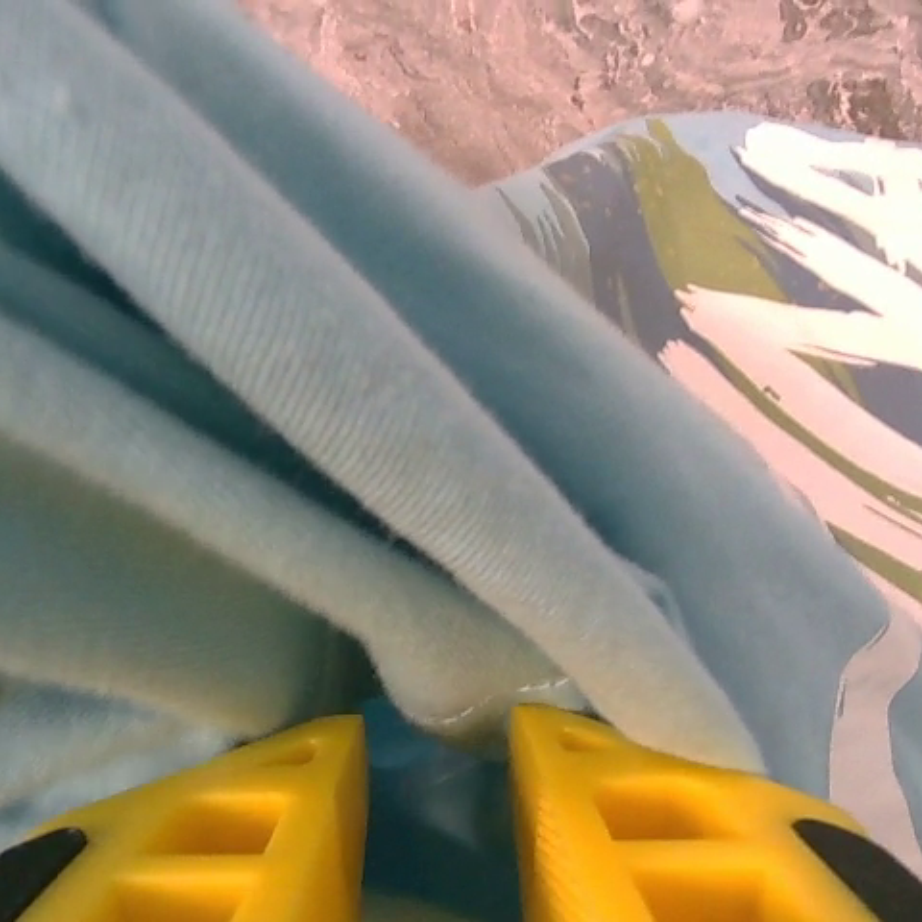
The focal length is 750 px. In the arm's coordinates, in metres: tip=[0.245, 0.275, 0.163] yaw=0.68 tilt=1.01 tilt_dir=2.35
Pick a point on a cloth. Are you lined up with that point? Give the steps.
Cloth: pixel (216, 412)
Spot straight below the gripper: (437, 745)
Offset right in the picture ≈ -0.013 m
Offset up in the picture ≈ 0.021 m
Picture right, in the arm's axes = (cos(yaw), sin(yaw)) = (cos(0.68), sin(0.68)) = (0.778, 0.629)
Picture up, in the arm's axes = (-sin(yaw), cos(yaw)) = (-0.629, 0.778)
Move = offset right · picture right + offset up · picture up = -0.013 · (0.778, 0.629) + 0.021 · (-0.629, 0.778) = (-0.023, 0.008) m
Target = tip + move = (0.245, 0.275) + (-0.023, 0.008) = (0.222, 0.283) m
Distance to move = √((-0.023)² + 0.008²) = 0.024 m
Lined up (within 0.02 m)? 0.024 ≥ 0.02, so no
